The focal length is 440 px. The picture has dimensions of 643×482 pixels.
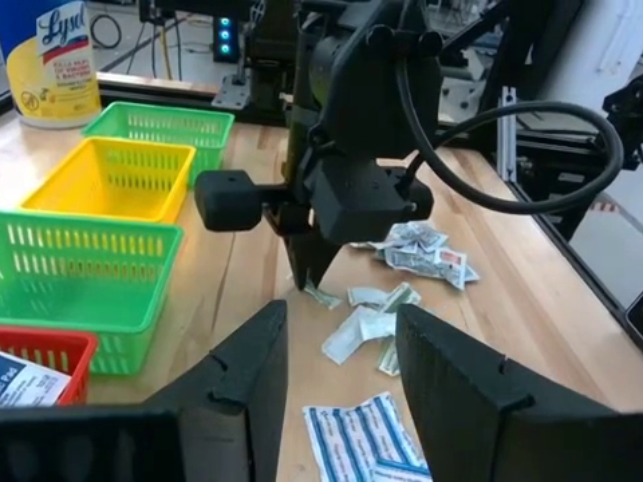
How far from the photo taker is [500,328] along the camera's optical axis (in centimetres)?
37.6

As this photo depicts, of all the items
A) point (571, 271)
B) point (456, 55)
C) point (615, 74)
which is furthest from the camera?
point (615, 74)

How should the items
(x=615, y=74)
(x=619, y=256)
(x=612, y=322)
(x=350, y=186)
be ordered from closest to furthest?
1. (x=350, y=186)
2. (x=612, y=322)
3. (x=619, y=256)
4. (x=615, y=74)

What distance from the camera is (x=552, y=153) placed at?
2.412ft

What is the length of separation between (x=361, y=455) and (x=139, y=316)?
189 mm

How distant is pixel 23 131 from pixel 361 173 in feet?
1.66

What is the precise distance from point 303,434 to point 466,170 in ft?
1.66

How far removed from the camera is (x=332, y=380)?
30.5 cm

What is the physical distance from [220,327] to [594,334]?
324 millimetres

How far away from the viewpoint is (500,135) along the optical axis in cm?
67.3

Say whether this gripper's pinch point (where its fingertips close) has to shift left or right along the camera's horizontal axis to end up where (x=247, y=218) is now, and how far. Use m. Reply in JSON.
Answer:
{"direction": "left", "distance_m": 0.060}

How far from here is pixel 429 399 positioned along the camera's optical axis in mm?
85

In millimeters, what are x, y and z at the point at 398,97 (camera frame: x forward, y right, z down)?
(223, 39, -73)

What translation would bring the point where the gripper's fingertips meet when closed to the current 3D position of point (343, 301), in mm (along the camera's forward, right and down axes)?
(266, 12, 32)

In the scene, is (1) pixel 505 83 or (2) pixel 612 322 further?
(1) pixel 505 83

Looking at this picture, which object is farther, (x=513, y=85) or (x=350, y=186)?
(x=513, y=85)

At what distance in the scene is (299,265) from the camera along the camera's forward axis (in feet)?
1.19

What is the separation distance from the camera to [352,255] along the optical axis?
0.43 meters

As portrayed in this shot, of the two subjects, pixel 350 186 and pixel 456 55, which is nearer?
pixel 350 186

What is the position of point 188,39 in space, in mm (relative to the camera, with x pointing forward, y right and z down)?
(3579, -1113, -1679)

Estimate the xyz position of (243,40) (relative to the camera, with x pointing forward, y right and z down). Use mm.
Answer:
(623, -114, -289)

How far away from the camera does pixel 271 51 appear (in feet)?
2.02

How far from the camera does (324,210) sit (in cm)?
28.6

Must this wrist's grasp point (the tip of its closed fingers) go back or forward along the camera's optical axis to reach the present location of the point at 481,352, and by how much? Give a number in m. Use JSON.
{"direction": "back", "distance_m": 0.032}

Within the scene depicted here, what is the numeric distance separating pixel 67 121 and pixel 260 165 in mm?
272

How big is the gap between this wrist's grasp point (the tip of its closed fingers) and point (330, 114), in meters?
0.14

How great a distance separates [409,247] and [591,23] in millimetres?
4320
